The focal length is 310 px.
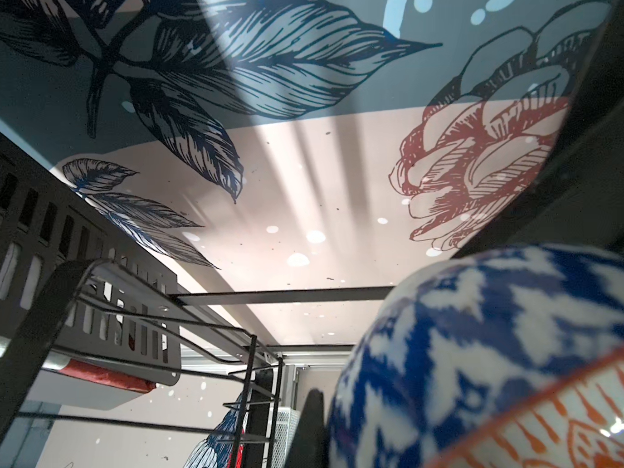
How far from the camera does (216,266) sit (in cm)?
44.8

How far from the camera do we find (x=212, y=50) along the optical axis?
0.203m

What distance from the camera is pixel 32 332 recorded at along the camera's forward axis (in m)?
0.116

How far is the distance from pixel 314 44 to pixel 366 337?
0.583ft

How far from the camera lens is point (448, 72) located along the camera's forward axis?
0.624ft

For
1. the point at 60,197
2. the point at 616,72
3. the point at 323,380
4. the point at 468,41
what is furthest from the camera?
the point at 323,380

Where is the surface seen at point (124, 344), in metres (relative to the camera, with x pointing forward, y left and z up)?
(0.247, 0.142, -0.079)

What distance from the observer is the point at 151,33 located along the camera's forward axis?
0.657 ft

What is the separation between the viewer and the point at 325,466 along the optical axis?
2.81 inches

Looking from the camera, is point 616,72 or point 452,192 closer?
point 616,72

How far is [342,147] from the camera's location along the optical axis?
252 millimetres

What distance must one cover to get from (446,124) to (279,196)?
0.166 m

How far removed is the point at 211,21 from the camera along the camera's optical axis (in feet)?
0.620

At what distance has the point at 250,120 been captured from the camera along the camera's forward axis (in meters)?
0.244

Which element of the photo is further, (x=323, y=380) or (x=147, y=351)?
(x=323, y=380)

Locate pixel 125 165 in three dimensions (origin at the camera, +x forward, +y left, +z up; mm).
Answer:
(302, 174, 61)

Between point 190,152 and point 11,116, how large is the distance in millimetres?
142

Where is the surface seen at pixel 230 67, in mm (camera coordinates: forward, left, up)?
(211, 55, 106)

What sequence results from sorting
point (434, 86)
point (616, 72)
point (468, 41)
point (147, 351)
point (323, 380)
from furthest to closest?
point (323, 380), point (147, 351), point (434, 86), point (468, 41), point (616, 72)

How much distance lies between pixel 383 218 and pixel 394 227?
0.067 ft

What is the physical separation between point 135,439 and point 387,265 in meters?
0.702

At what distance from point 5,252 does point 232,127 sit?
0.156 metres

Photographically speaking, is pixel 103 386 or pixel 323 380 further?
pixel 323 380
